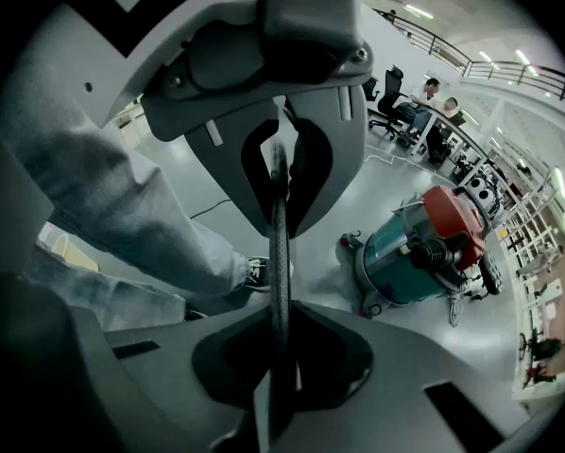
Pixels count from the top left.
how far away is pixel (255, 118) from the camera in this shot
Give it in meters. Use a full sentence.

Measured from the camera, pixel (255, 118) is 0.064m away.

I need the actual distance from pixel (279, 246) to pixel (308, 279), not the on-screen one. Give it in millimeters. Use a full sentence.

The 3D distance between pixel (279, 246) and pixel (308, 279) comes to 454mm.

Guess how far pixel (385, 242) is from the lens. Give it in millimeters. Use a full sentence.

Pixel (385, 242) has a depth from the camera of 364mm.

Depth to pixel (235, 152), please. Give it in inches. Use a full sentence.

The estimated depth of pixel (235, 152) from the camera is 3.0in.

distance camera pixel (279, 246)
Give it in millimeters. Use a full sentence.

Looking through the camera, pixel (279, 246) is about 86mm away.

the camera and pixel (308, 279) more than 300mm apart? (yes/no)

Yes.

